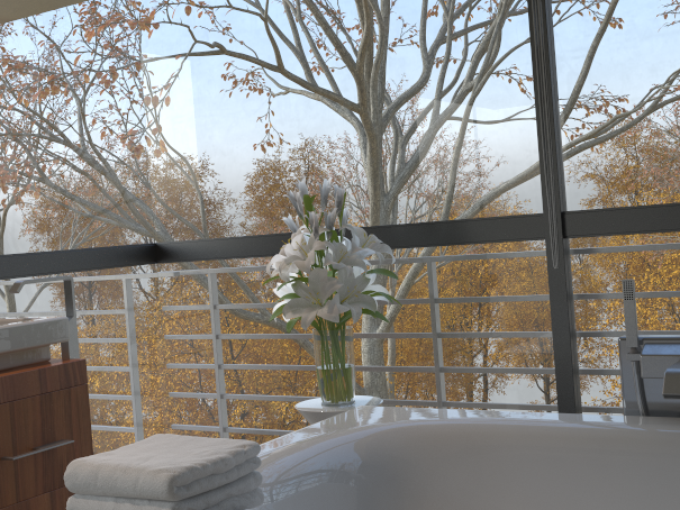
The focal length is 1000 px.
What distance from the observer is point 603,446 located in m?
2.70

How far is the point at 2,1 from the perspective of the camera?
917 cm

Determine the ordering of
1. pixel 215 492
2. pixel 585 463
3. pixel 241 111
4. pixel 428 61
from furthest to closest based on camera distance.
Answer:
pixel 428 61 → pixel 241 111 → pixel 585 463 → pixel 215 492

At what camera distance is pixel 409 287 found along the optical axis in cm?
1690

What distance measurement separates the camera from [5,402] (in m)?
3.03

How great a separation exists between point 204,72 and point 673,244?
3.28 meters

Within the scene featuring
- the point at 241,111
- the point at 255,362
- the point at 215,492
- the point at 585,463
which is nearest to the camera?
the point at 215,492

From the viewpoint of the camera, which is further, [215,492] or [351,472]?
[351,472]

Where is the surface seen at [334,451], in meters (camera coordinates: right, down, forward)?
(-0.02, 0.54, 2.76)

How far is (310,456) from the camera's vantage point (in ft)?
8.84

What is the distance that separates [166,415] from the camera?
129 feet

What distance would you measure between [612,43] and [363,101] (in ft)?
34.0

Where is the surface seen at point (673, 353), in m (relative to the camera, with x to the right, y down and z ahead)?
(0.90, 0.26, 2.77)

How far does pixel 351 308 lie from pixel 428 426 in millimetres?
543

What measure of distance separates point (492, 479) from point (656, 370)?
1.75ft

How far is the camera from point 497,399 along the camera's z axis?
5.39 meters

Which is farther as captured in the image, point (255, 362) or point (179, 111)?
point (255, 362)

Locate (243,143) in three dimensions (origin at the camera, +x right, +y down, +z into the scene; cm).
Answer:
(-64, -75, 660)

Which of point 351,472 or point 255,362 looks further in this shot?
point 255,362

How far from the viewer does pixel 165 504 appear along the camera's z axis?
1960mm

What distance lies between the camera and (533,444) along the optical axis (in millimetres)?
2791

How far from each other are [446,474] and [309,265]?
0.82 meters

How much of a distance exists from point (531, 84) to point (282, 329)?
38.8 feet
